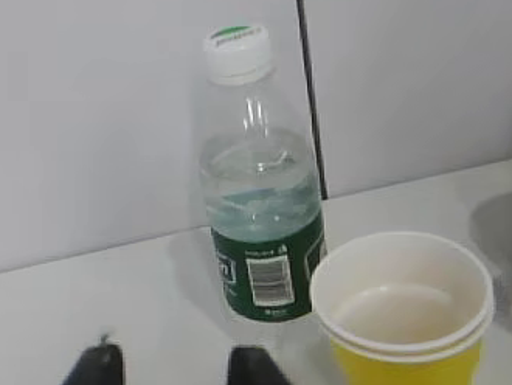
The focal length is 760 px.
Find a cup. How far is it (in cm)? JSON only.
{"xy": [402, 301], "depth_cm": 34.7}
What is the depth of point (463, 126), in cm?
50.3
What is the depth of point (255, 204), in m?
0.367
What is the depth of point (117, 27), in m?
0.448
